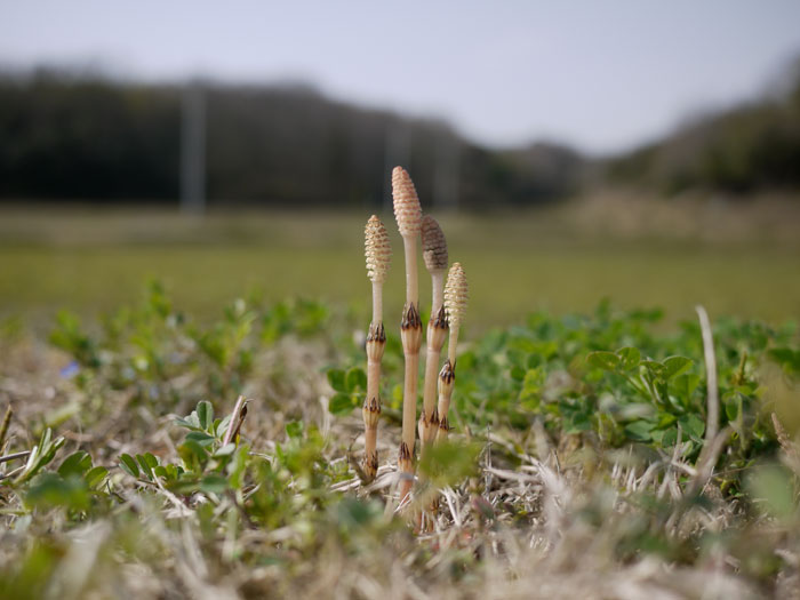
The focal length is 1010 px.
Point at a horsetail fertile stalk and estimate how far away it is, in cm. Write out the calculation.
Pixel: (408, 313)
Edge pixels: (401, 167), (408, 492)
Size in the image = sqrt((408 - 401)**2 + (492 - 167)**2) = 325 px
Physical size ~ 13.8 cm
Depth = focal length * physical size / size in the image = 1010 * 13.8 / 325 = 42.9 cm
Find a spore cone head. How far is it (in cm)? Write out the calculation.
Pixel: (406, 204)
Edge pixels: (399, 167), (412, 236)
Size in the image = sqrt((412 - 399)**2 + (236 - 167)**2) = 70 px
Physical size ~ 2.8 cm
Depth = focal length * physical size / size in the image = 1010 * 2.8 / 70 = 40.4 cm
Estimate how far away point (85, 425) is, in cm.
65.5
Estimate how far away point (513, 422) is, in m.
0.601
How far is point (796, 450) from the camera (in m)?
0.455
